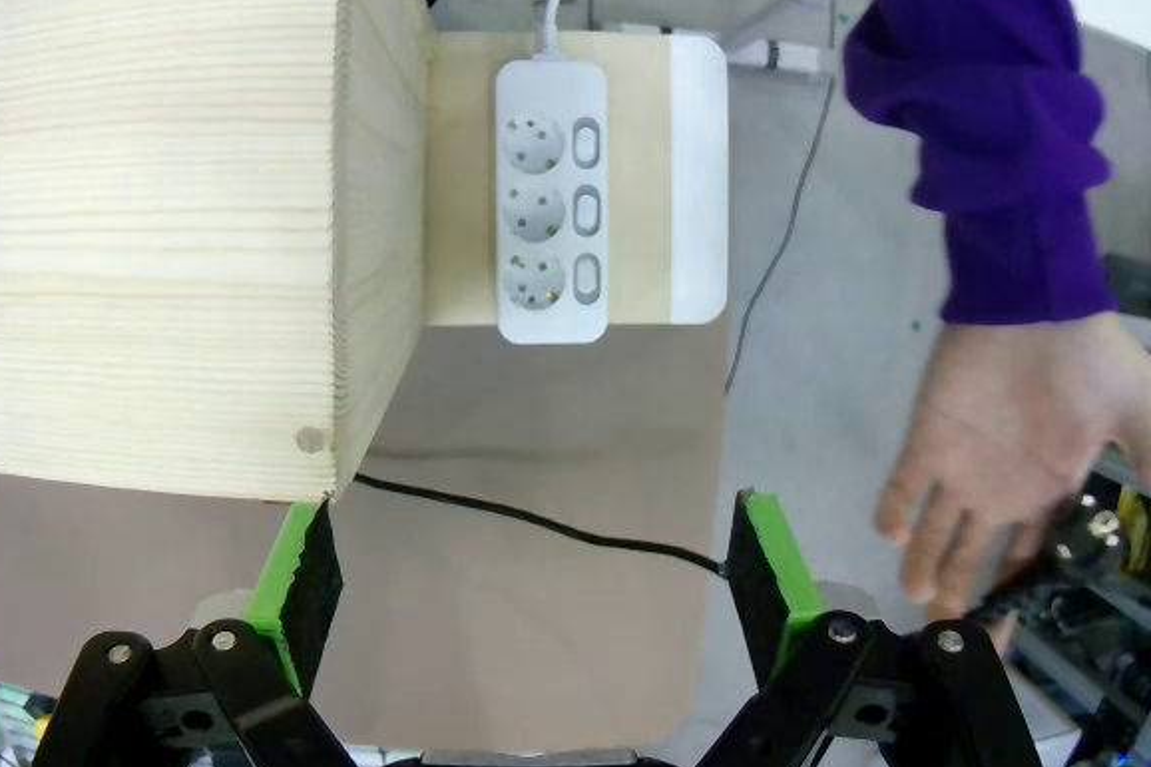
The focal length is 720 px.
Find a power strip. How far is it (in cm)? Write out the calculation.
Position in the image: (550, 96)
Opposite edges: (552, 48), (552, 343)
Apparent size = 343 - 48 = 295 px
Physical size ≈ 18.3 cm
Depth = focal length × physical size / apparent size = 720 × 18.3 / 295 = 44.7 cm
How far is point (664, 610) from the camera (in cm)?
58.0
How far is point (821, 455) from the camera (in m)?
1.532
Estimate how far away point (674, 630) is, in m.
0.584
